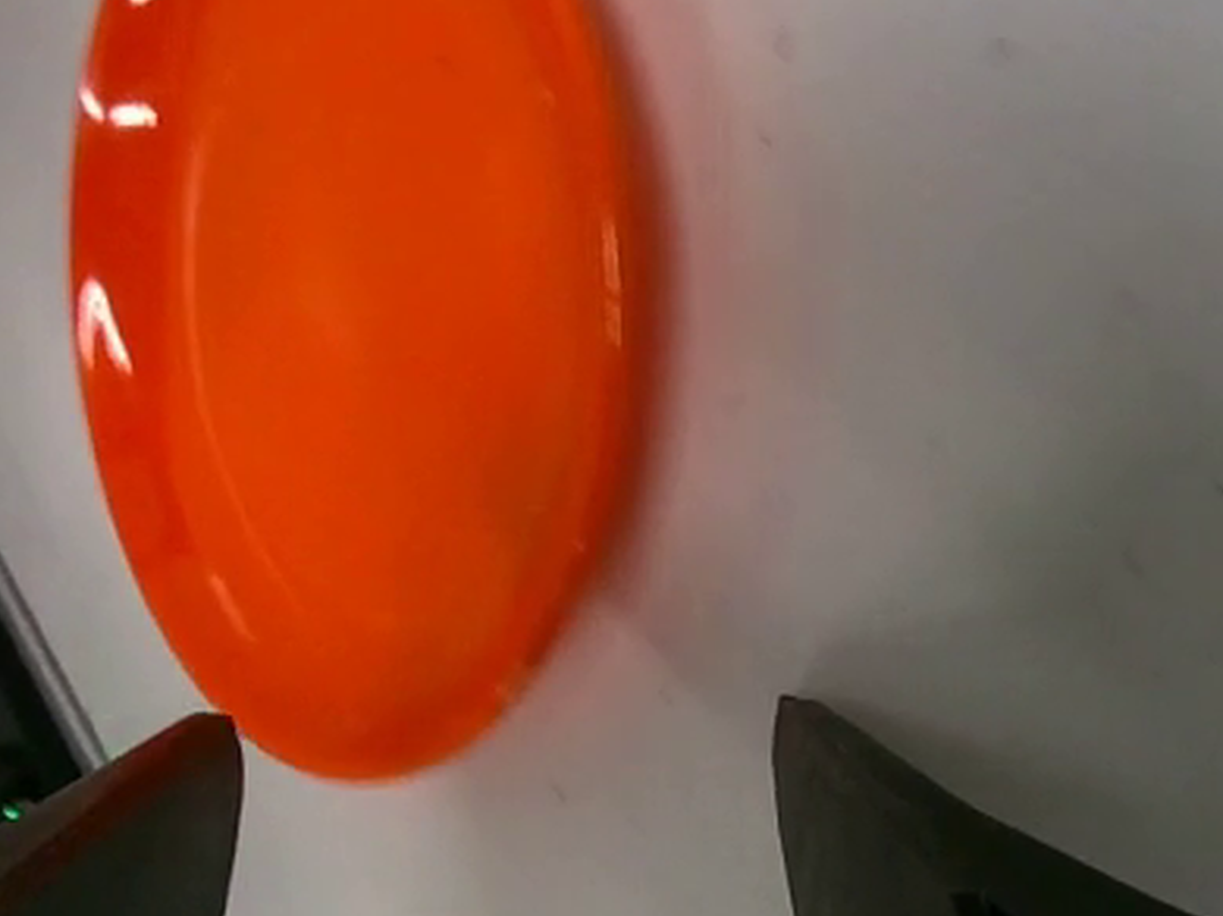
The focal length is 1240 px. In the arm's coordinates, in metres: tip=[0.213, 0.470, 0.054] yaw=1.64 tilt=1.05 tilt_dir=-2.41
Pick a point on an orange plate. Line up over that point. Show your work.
Orange plate: pixel (362, 315)
Spot straight below the gripper: (650, 701)
Gap right in the picture ≈ -0.056 m
Gap up in the picture ≈ 0.054 m
Picture right, in the arm's axes = (cos(yaw), sin(yaw)) = (cos(1.64), sin(1.64)) = (-0.069, 0.998)
Picture up, in the arm's axes = (-sin(yaw), cos(yaw)) = (-0.998, -0.069)
Move = gap right × picture right + gap up × picture up = -0.056 × (-0.069, 0.998) + 0.054 × (-0.998, -0.069) = (-0.050, -0.060) m
Target = tip + move = (0.213, 0.470) + (-0.050, -0.060) = (0.163, 0.410) m
Length of the move = √((-0.050)² + (-0.060)²) = 0.078 m
Lined up already (within 0.02 m)? 0.078 ≥ 0.02, so no
